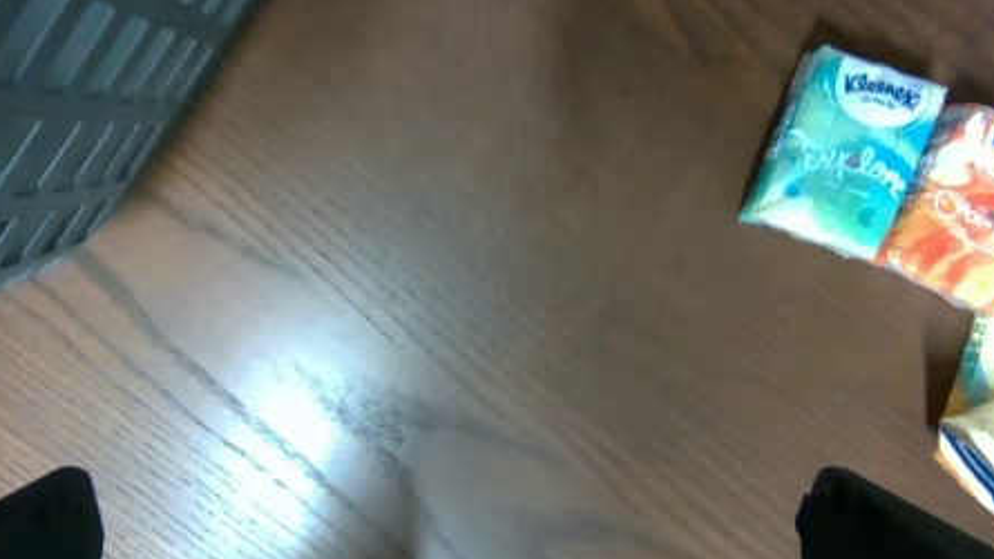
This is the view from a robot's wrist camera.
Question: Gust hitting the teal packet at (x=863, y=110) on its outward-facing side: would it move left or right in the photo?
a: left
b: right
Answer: a

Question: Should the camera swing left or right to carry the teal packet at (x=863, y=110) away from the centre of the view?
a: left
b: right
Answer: a

